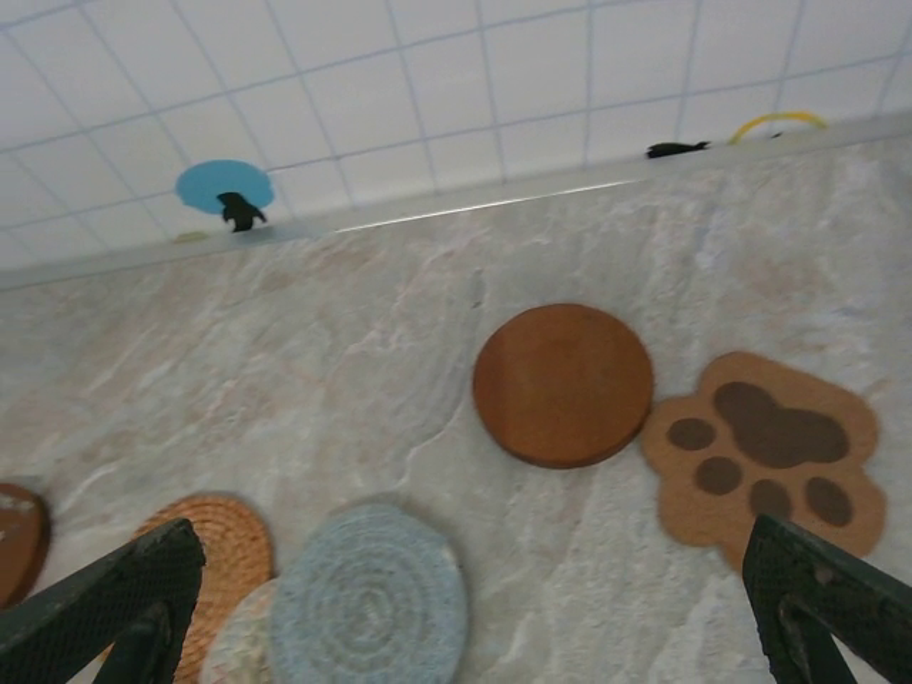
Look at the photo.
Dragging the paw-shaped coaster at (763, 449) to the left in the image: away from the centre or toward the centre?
Toward the centre.
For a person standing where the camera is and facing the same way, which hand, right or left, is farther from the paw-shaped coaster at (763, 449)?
Left.
